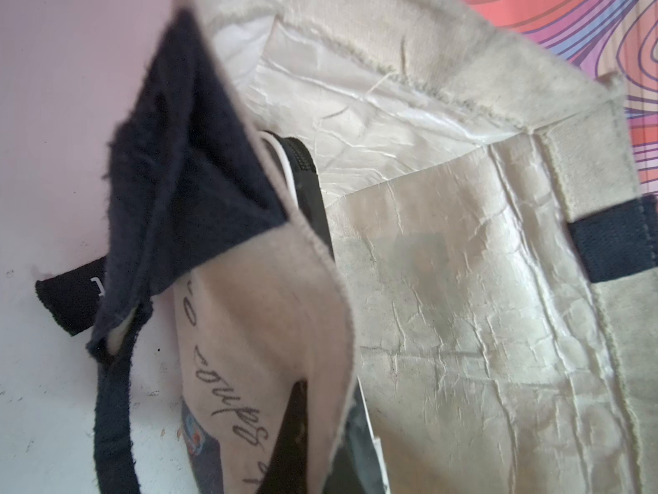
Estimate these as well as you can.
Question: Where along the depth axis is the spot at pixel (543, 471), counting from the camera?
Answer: 20.2 cm

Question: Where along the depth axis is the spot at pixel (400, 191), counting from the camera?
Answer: 22.9 cm

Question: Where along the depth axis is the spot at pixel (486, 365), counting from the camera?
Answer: 23.3 cm

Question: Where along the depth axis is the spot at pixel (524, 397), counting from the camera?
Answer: 21.5 cm

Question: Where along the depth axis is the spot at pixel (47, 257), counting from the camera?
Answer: 16.1 cm

